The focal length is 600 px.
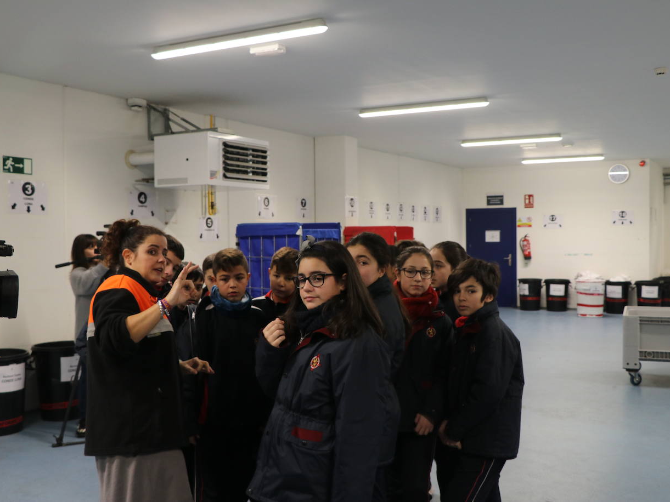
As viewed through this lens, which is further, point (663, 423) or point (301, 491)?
point (663, 423)

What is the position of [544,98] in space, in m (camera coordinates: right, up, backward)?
(2.26, 1.64, -6.49)

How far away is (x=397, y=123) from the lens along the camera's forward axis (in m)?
7.84

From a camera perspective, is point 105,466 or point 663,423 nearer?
point 105,466

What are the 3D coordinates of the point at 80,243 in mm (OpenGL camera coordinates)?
(-2129, 62, -5022)

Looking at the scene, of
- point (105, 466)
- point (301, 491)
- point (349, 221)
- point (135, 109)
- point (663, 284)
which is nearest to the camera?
point (301, 491)

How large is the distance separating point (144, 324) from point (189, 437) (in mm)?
701

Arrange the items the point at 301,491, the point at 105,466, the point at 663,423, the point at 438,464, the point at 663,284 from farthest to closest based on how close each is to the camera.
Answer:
the point at 663,284 > the point at 663,423 > the point at 438,464 > the point at 105,466 > the point at 301,491

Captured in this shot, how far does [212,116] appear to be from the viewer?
7.09 metres

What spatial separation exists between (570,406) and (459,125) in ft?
13.3

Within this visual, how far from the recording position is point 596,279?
37.6ft

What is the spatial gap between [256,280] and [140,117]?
2.27 m

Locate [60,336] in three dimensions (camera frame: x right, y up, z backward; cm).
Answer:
(-255, -79, -558)

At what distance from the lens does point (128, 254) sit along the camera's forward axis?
7.71ft

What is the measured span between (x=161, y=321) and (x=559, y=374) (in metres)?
5.55

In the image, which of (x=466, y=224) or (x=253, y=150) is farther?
(x=466, y=224)

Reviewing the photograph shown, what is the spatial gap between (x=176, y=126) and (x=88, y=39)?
2.43 m

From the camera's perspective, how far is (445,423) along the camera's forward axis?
2.54 metres

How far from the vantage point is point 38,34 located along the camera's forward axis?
416 centimetres

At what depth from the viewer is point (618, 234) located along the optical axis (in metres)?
12.1

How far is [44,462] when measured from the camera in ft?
13.7

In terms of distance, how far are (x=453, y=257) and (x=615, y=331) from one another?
24.2ft

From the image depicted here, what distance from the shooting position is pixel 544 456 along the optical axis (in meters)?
4.22
